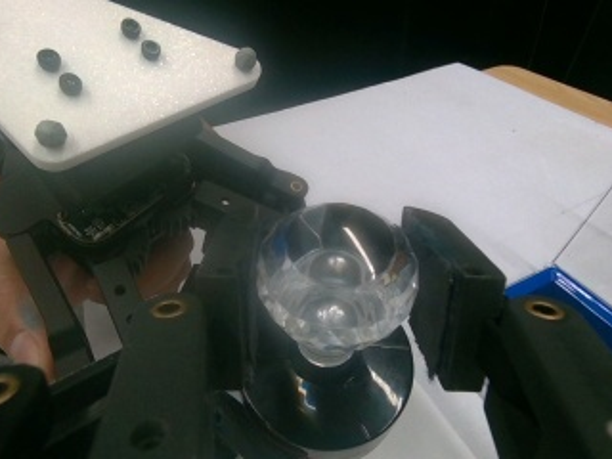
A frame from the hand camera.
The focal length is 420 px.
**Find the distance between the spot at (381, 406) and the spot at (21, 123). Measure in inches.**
4.0 in

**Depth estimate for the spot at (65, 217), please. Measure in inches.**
4.8 in

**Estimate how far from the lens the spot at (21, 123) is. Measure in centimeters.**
8.1 cm

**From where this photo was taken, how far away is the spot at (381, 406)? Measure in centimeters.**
10.2 cm

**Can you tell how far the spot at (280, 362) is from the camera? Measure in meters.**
0.102 m

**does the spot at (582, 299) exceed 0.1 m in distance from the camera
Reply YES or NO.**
YES

